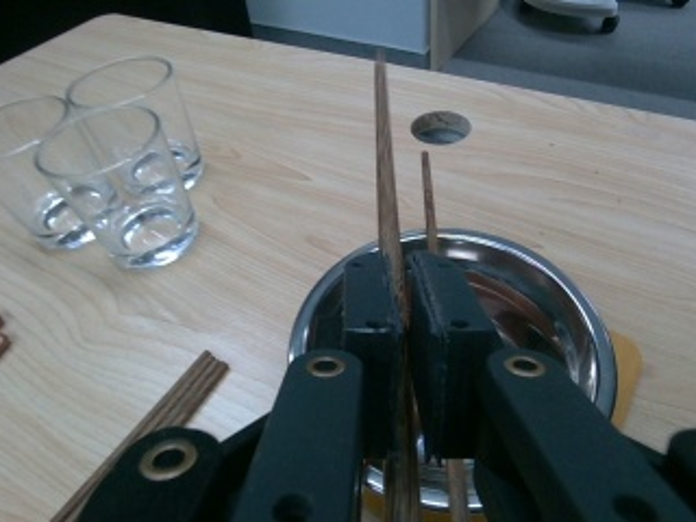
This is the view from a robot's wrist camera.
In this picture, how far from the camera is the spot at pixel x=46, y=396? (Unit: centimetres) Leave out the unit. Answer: 26.5
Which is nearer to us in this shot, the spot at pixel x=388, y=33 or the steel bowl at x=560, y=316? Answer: steel bowl at x=560, y=316
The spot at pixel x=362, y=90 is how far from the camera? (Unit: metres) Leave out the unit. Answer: 0.448
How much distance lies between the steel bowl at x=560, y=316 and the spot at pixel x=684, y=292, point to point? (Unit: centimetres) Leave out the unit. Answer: 10.4
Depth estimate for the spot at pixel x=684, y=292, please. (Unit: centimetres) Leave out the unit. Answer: 26.2
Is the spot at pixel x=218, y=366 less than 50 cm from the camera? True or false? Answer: True.
